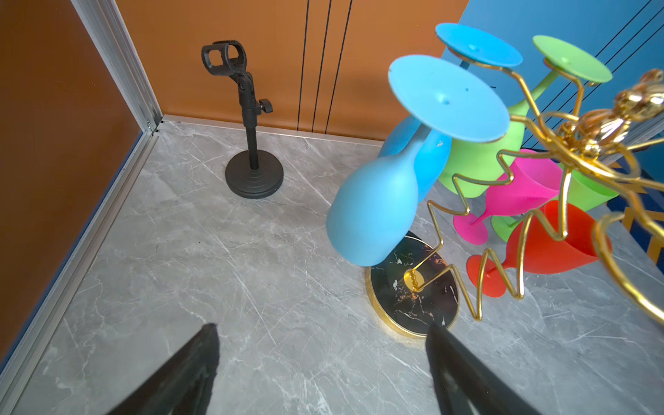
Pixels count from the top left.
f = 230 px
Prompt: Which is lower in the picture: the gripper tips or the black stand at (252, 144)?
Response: the gripper tips

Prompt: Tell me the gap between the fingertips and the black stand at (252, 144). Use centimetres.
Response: 36.4 centimeters

